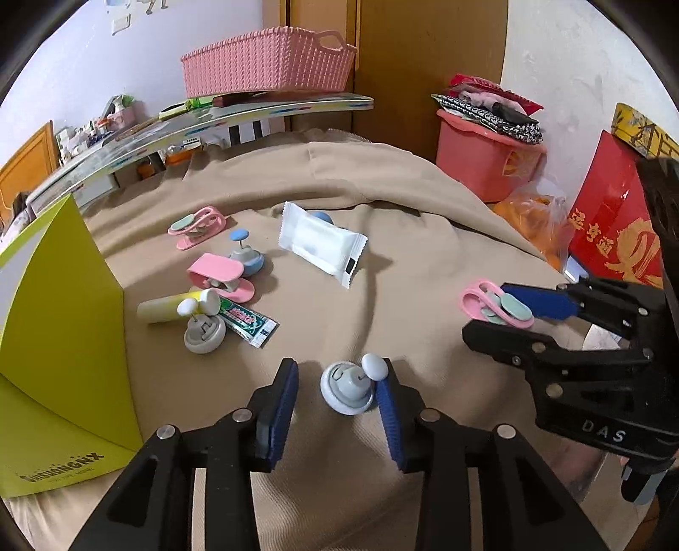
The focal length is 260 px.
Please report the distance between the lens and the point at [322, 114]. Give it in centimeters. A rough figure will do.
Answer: Approx. 49 cm.
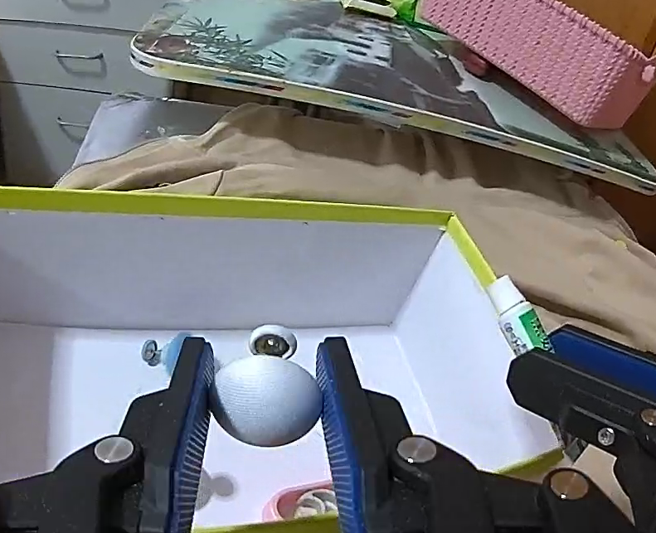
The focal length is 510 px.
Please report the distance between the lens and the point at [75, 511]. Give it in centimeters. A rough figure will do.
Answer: Approx. 6 cm.
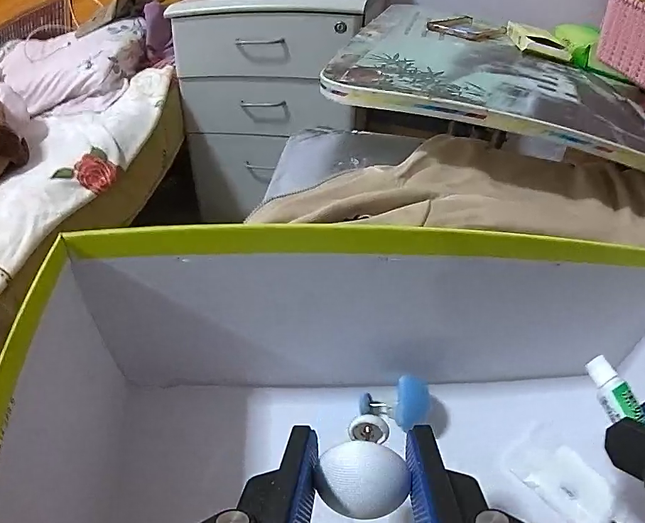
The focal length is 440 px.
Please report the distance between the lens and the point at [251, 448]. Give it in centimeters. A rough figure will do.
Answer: Approx. 18 cm.
